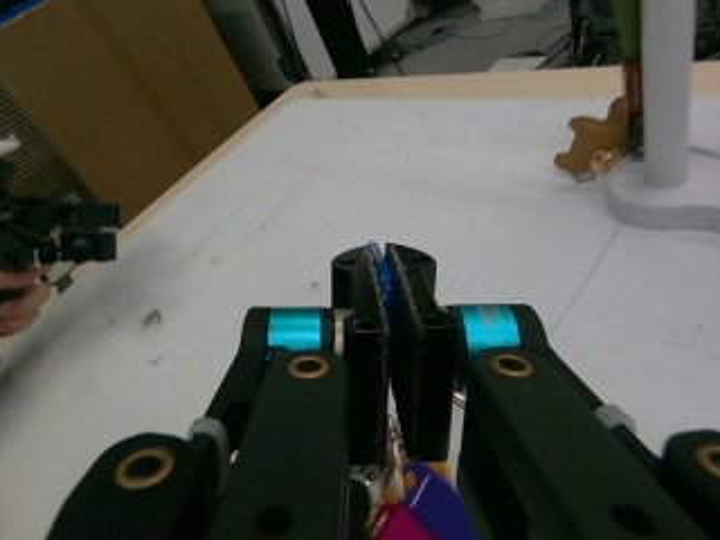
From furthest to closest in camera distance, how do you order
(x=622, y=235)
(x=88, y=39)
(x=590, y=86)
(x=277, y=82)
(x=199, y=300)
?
1. (x=277, y=82)
2. (x=88, y=39)
3. (x=590, y=86)
4. (x=199, y=300)
5. (x=622, y=235)

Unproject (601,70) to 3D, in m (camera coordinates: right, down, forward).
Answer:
(0.216, -0.179, 0.451)

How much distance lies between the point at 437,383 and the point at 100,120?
192.7 cm

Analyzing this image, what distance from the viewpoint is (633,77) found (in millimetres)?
260

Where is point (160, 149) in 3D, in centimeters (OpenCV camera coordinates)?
(-76.8, -46.3, 183.3)

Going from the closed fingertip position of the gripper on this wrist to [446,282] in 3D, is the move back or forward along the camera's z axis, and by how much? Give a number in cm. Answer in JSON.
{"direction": "forward", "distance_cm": 19.9}

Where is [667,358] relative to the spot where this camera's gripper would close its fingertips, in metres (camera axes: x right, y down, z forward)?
(0.136, 0.034, 0.115)

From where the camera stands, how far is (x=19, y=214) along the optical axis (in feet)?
1.250

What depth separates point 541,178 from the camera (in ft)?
1.136

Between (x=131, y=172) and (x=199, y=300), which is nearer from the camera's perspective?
(x=199, y=300)

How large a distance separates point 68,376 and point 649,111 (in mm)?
452

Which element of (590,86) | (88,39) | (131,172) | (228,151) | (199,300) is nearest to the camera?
(199,300)

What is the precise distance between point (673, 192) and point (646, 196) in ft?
0.042

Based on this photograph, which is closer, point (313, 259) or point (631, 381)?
point (631, 381)

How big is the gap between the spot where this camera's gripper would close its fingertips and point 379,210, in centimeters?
28.8

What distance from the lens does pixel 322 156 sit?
19.68 inches

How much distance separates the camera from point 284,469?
0.051 meters

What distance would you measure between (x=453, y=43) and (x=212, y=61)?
1.043m

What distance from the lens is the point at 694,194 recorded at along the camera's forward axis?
0.269 meters

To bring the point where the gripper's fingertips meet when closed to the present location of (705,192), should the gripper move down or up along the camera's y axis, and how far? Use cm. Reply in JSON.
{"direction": "up", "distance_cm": 4.7}

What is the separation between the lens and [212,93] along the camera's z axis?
190.8 centimetres

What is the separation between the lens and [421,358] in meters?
0.080

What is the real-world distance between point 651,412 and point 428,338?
182 mm

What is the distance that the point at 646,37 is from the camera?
0.236 metres

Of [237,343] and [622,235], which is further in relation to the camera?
[237,343]

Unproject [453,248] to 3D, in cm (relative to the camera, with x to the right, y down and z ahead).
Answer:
(6.1, -1.4, 33.1)

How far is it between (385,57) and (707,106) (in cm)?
217.7
